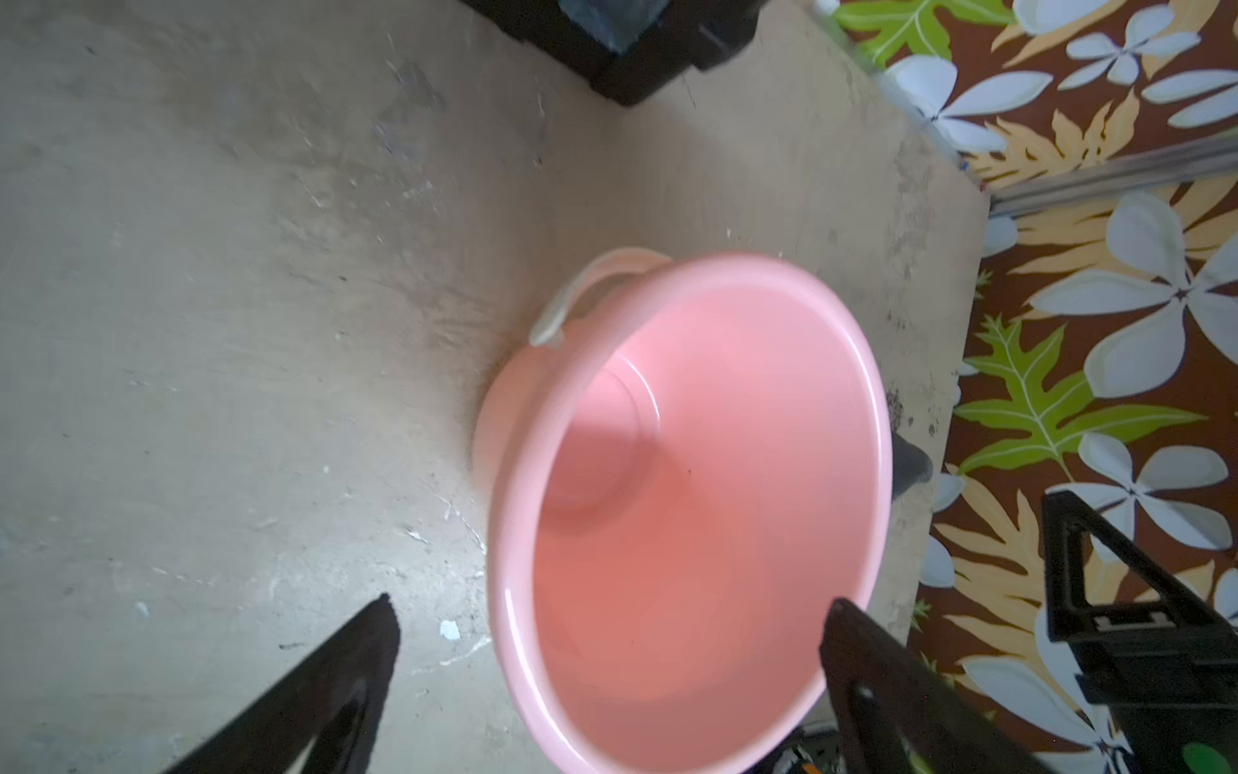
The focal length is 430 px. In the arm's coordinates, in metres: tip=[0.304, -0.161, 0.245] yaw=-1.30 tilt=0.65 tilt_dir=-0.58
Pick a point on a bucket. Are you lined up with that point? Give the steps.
Bucket: at (681, 442)
Going straight down, the gripper lands at: (535, 538)
Offset right in the picture ≈ 0.159 m
Offset up in the picture ≈ -0.006 m (as if seen from straight overhead; perspective puts the point's pixel above the landing spot)
Picture right, in the arm's axes = (cos(yaw), sin(yaw)) = (cos(-1.30), sin(-1.30)) = (0.267, -0.964)
Picture up, in the arm's axes = (-sin(yaw), cos(yaw)) = (0.964, 0.267)
Move = offset right × picture right + offset up × picture up = 0.159 × (0.267, -0.964) + (-0.006) × (0.964, 0.267) = (0.037, -0.155) m
Goal = tip + move = (0.304, -0.161) + (0.037, -0.155) = (0.341, -0.316) m
Length of the move = √(0.037² + (-0.155)²) = 0.159 m
Lined up (within 0.02 m)? 0.159 ≥ 0.02, so no
